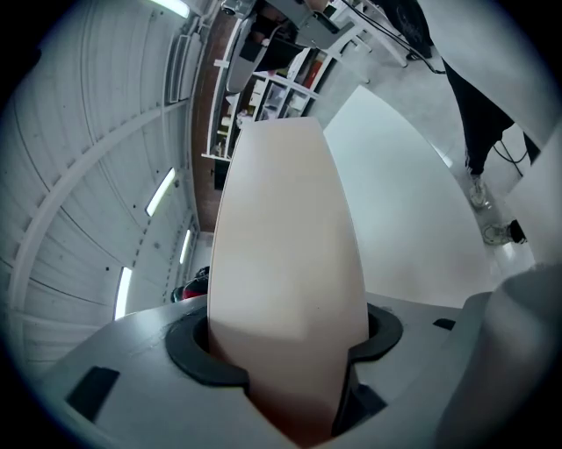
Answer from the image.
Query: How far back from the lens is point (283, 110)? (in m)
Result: I'd estimate 2.18 meters.
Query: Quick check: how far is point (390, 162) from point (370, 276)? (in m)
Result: They're about 0.24 meters apart.
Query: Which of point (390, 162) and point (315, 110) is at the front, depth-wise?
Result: Point (390, 162) is nearer.
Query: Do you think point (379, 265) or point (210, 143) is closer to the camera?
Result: Point (379, 265) is nearer the lens.
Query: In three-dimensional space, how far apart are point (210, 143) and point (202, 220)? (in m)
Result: approx 4.29 meters
